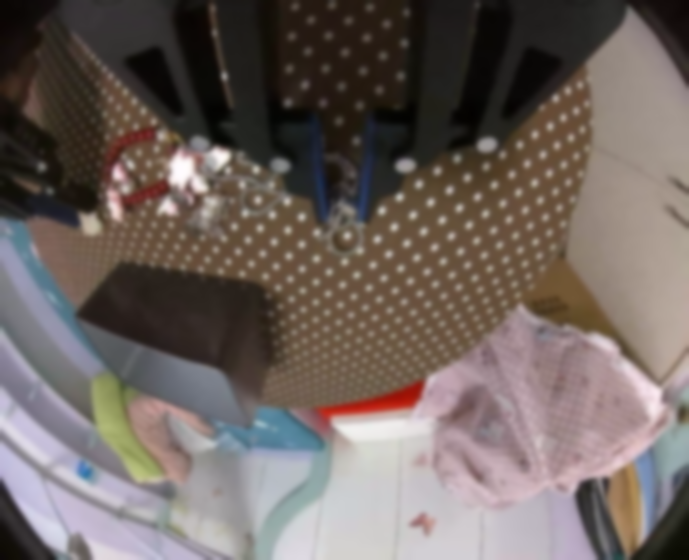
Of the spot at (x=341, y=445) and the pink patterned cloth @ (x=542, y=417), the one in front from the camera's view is the pink patterned cloth @ (x=542, y=417).
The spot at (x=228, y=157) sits 0.111 m from the camera.
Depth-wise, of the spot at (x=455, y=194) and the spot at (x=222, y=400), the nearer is the spot at (x=455, y=194).
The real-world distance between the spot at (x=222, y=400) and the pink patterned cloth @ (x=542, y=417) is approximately 0.628 m.
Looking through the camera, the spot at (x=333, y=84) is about 0.093 m away.
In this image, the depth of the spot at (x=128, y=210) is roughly 0.136 m.
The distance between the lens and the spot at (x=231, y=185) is 0.126 m.
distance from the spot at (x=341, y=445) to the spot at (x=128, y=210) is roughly 1.476 m
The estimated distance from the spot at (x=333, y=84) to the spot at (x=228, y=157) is 0.061 m.
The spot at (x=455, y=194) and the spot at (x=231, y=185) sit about 0.117 m from each other.
